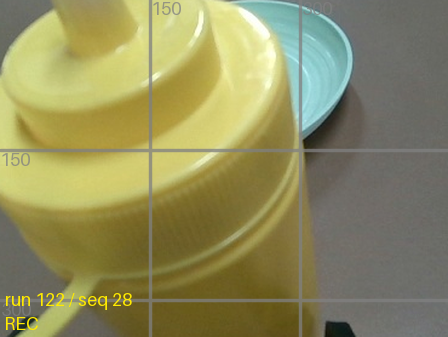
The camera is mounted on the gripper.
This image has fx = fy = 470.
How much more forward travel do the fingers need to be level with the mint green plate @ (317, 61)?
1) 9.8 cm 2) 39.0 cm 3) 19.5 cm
3
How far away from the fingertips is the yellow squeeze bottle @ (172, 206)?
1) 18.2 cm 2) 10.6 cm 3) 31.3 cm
2
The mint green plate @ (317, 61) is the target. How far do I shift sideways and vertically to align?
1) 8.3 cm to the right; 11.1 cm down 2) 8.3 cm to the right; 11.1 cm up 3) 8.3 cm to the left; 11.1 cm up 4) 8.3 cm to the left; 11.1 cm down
2
